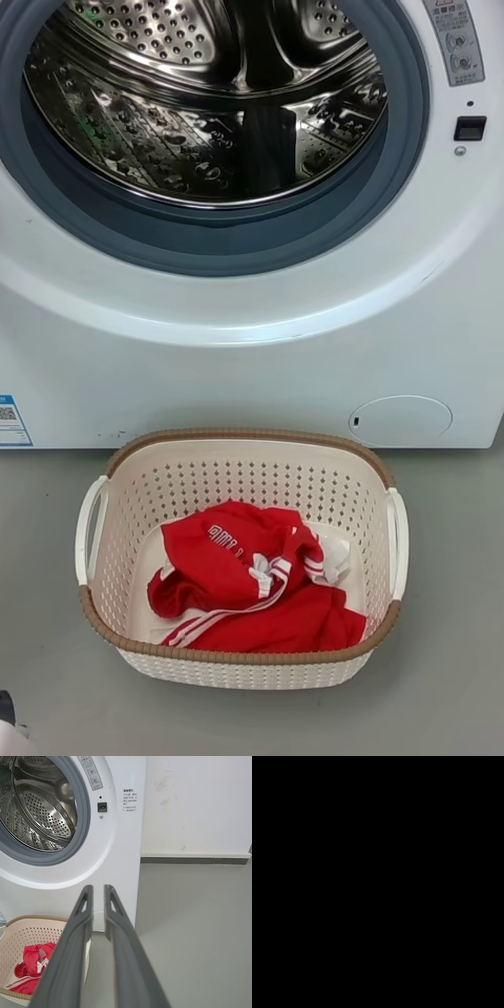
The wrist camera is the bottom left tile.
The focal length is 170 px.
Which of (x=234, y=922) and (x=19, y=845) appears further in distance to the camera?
(x=234, y=922)

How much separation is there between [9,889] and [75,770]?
0.447 meters

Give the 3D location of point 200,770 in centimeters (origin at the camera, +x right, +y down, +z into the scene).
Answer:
(35.3, -53.4, 87.8)

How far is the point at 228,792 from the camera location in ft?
3.075

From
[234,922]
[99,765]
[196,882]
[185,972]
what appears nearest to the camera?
[99,765]

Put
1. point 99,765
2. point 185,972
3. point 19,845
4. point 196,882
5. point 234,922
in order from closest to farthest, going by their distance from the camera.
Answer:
point 99,765, point 19,845, point 185,972, point 234,922, point 196,882

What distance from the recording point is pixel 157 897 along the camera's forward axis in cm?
90.5

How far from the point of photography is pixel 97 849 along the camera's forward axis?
48.0cm

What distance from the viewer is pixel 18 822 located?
2.412 feet

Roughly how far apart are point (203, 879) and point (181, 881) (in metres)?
0.117

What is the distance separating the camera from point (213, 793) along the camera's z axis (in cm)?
93.9

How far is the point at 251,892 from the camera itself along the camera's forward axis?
944 millimetres

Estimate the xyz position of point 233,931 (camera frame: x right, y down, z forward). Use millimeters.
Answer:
(413, 192, 748)

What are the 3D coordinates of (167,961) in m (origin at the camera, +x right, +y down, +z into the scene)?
(0.139, 0.274, 0.631)

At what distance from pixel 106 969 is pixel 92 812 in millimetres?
499

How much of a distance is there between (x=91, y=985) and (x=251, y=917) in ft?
2.328

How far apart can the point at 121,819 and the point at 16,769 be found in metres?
0.635

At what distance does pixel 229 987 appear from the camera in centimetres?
57.2

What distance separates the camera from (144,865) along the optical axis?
3.765 ft

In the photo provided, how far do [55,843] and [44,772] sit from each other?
31.2 cm

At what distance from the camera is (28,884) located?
545 mm

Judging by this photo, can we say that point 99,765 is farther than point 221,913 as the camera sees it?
No

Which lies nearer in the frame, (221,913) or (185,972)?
(185,972)
